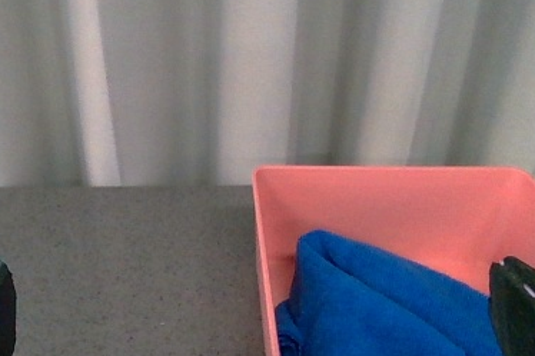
> In which lateral direction, left or right, does the blue towel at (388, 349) sit relative to the gripper?
Right.
> in gripper frame, up/down to the blue towel in centimetres?
Down 24.3 cm.
> How far does the arm still need to advance before the fingertips are even with the blue towel in centimetres?
About 19.1 cm.
